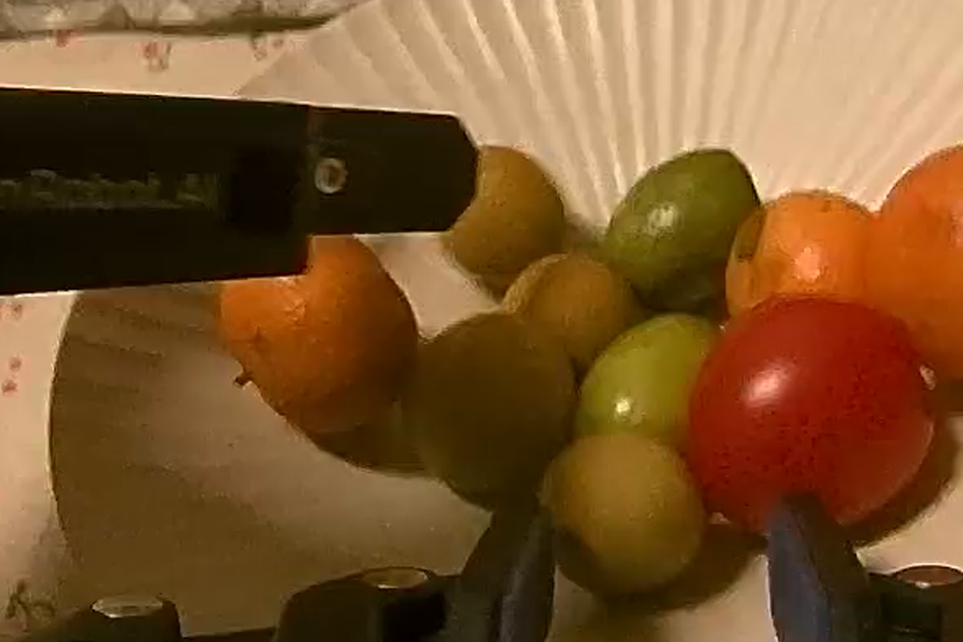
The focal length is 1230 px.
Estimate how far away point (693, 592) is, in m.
0.180
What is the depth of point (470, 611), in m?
0.101
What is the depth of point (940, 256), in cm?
18.0
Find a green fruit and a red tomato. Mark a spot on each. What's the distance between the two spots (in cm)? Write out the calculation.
Green fruit: pixel (628, 506), depth ~ 17.2 cm
Red tomato: pixel (809, 397), depth ~ 17.3 cm
Difference across the image ~ 3.0 cm
Depth difference = 17.3 - 17.2 = 0.1 cm
Total distance = sqrt(difference across the image**2 + depth difference**2) = sqrt(3.0**2 + 0.1**2) = 3.0 cm
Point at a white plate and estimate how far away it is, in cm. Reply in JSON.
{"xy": [827, 56], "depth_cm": 25.4}
